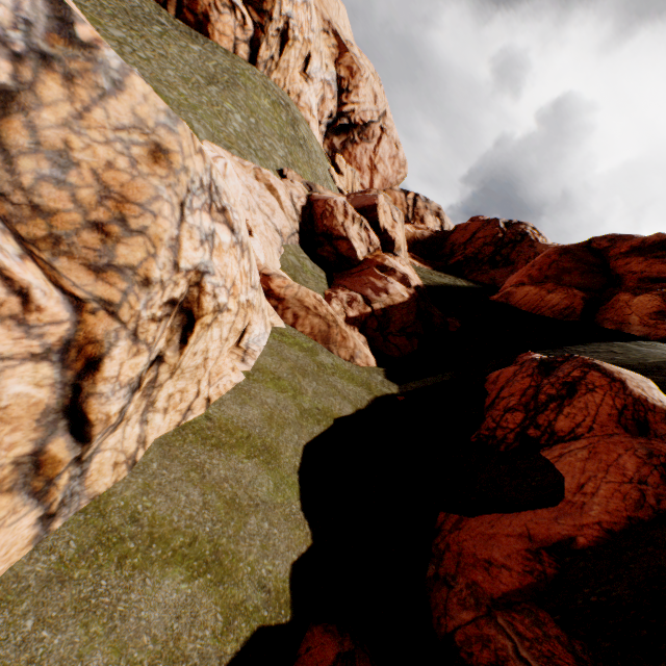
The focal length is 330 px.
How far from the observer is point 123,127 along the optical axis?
562cm

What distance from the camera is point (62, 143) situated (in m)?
5.05

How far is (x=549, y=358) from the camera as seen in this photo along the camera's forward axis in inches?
525

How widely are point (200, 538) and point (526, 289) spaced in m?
26.8

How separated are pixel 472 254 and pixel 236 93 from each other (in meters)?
31.9

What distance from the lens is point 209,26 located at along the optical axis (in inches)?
1352

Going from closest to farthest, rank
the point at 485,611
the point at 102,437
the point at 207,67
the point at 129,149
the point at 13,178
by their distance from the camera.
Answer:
the point at 13,178
the point at 129,149
the point at 102,437
the point at 485,611
the point at 207,67

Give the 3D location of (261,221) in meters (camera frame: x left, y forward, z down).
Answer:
(4.40, 20.56, -6.91)

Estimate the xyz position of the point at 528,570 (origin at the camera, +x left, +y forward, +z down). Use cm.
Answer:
(-463, 789, 564)

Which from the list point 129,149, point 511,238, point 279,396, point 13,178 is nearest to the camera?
point 13,178

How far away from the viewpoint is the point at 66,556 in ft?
19.0

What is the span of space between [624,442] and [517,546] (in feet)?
14.3

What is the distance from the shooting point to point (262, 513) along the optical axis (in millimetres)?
8266

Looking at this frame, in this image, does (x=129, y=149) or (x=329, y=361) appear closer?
(x=129, y=149)

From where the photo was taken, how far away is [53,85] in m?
5.02

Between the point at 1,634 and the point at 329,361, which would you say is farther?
the point at 329,361

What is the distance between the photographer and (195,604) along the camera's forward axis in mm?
6277

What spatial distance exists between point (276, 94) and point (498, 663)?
48.7m

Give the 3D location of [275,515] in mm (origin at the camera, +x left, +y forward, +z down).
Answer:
(1459, 8414, 4615)

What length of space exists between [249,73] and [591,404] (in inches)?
1674

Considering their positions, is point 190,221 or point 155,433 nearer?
point 190,221

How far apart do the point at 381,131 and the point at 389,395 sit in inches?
2631

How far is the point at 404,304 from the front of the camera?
2125 centimetres
